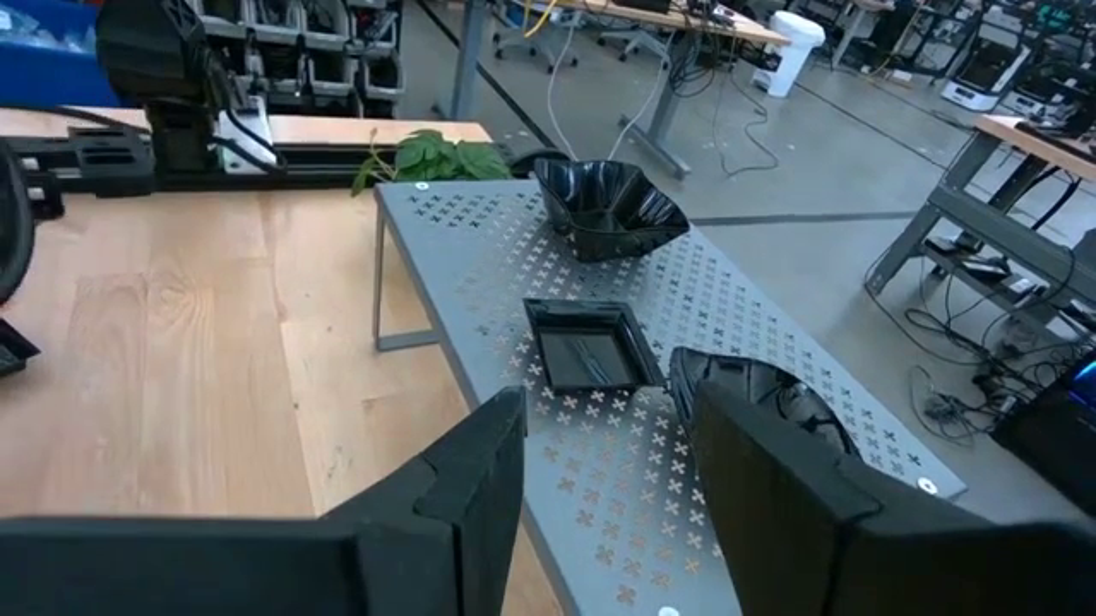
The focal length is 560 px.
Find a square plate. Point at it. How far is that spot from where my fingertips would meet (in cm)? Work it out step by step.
Where the fingertips would meet: at (604, 405), depth ≈ 10.9 cm
Square plate: at (591, 343), depth ≈ 29.8 cm
Forward = object depth - fingertip depth = 29.8 - 10.9 = 18.9 cm
Right of the fingertips ≈ 1.2 cm
Down from the fingertips ≈ -0.1 cm
Total distance = sqrt(forward^2 + right^2 + down^2) = sqrt(18.9^2 + 1.2^2 + (-0.1)^2) = 18.9 cm
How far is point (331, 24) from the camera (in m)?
1.972
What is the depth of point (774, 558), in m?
0.073
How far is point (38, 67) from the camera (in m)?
1.666
